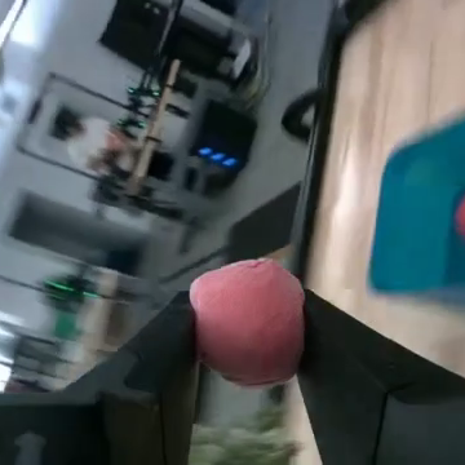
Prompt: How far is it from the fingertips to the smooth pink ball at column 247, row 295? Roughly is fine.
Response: 2cm

